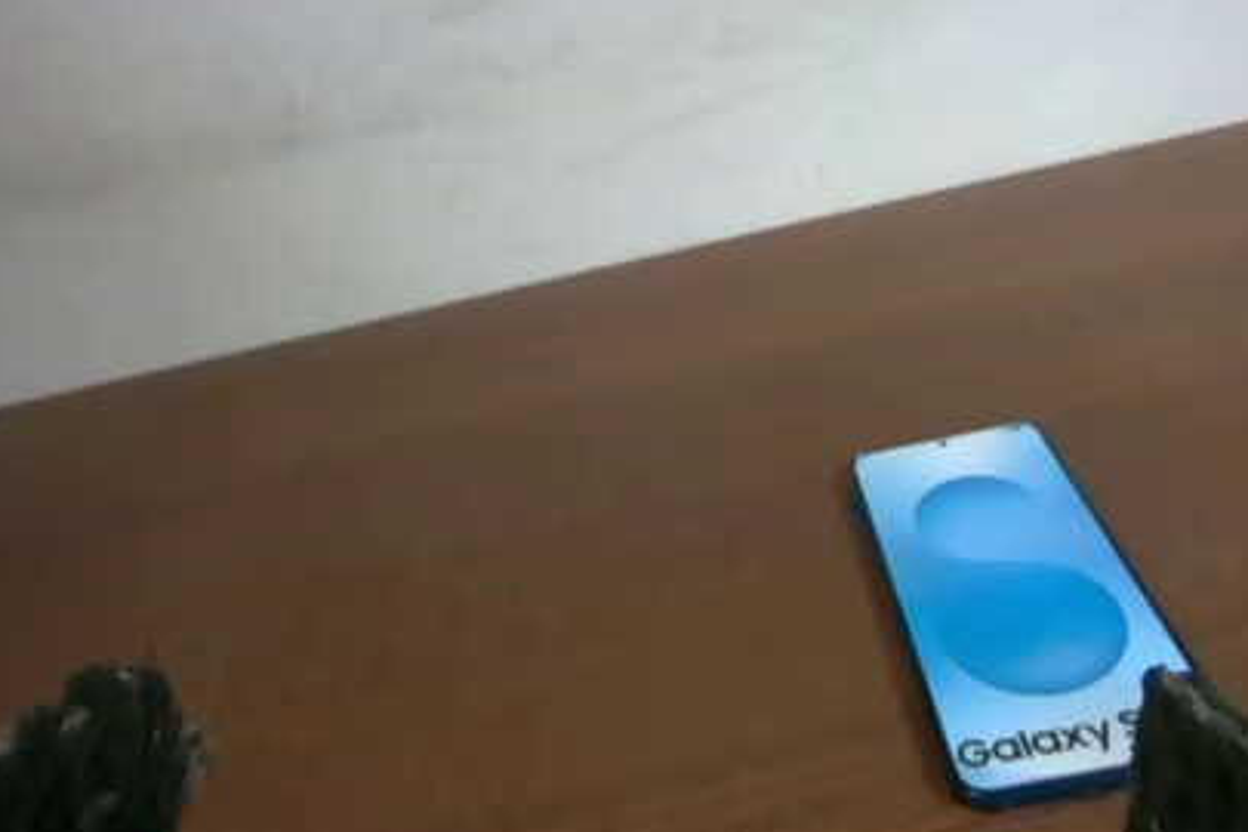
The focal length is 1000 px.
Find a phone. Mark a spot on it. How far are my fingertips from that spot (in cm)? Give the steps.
Where the fingertips would meet: pixel (666, 729), depth: about 9.5 cm
Phone: pixel (1033, 624), depth: about 30.8 cm
Forward = object depth - fingertip depth = 30.8 - 9.5 = 21.3 cm
Right of the fingertips: about 11.1 cm
Down from the fingertips: about 4.3 cm
Straight-line distance = sqrt(forward^2 + right^2 + down^2) = sqrt(21.3^2 + 11.1^2 + 4.3^2) = 24.4 cm
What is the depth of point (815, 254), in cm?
58.3
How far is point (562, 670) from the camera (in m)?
0.342
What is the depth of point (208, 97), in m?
0.554
